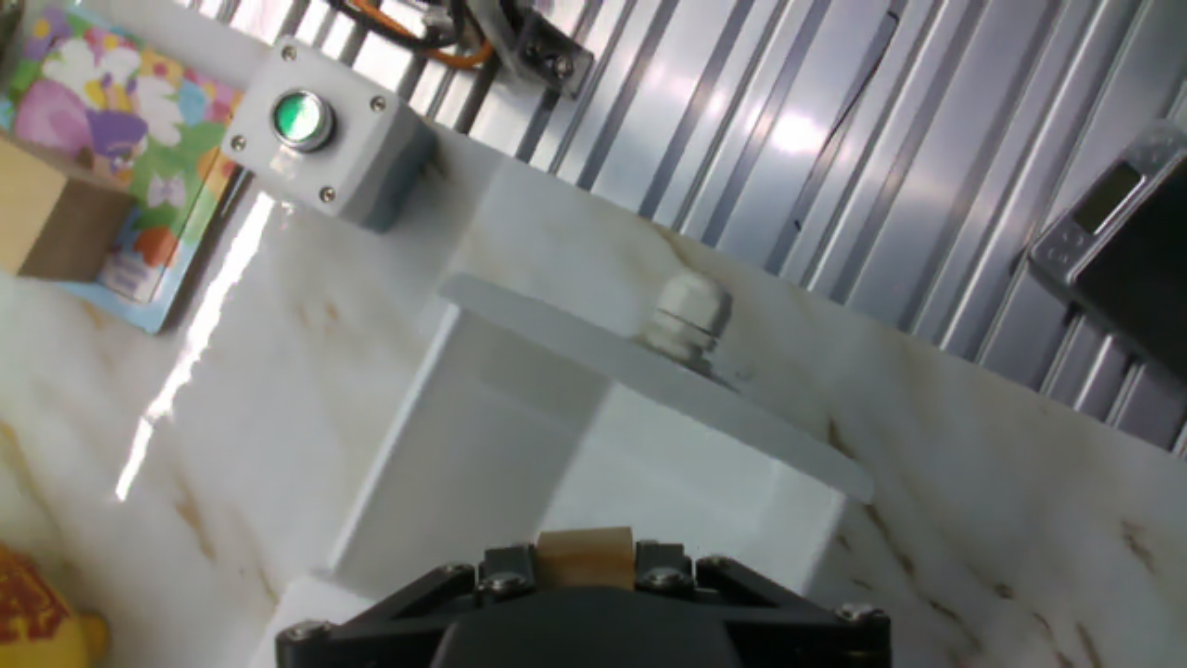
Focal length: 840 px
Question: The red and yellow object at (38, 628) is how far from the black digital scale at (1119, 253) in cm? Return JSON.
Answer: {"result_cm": 58.8}

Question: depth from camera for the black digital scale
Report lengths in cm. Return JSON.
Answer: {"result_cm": 45.1}

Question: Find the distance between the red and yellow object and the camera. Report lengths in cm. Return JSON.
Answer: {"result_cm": 41.4}

